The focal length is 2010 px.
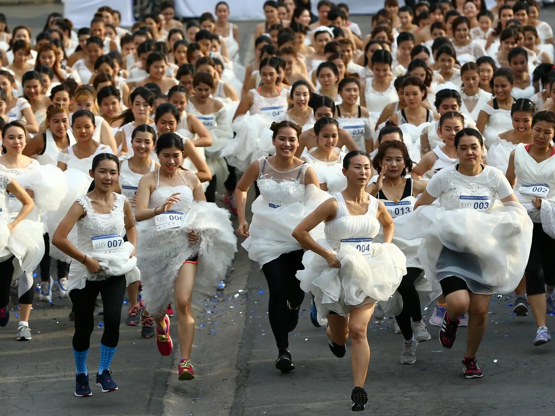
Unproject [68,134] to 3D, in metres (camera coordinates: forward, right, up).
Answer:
(20.65, -2.15, 0.76)

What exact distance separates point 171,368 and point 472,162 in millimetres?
3292

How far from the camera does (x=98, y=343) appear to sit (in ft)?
59.8

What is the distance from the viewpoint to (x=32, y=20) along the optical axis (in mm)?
50161

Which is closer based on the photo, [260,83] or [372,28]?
[260,83]

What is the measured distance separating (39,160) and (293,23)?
14947mm

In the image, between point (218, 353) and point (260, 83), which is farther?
point (260, 83)

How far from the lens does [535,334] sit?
56.2ft

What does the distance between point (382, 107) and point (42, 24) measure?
25.6m

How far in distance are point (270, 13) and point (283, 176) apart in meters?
19.9

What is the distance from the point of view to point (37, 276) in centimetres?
2244

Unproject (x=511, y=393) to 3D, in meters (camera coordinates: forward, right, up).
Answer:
(14.27, 1.66, -1.32)

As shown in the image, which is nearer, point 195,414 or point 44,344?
point 195,414

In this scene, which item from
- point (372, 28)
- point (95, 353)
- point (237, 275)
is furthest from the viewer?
point (372, 28)

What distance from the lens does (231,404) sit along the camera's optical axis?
1493cm

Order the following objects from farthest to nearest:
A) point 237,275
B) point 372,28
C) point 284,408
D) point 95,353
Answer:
point 372,28
point 237,275
point 95,353
point 284,408

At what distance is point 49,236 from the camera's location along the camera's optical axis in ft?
64.8

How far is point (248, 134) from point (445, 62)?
3.78 metres

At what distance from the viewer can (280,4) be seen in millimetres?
37909

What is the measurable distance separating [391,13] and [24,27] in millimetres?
8392

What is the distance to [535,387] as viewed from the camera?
47.4ft

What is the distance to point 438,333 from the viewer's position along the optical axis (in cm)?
1739

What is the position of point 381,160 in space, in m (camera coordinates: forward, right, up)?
(16.60, 0.86, 0.39)
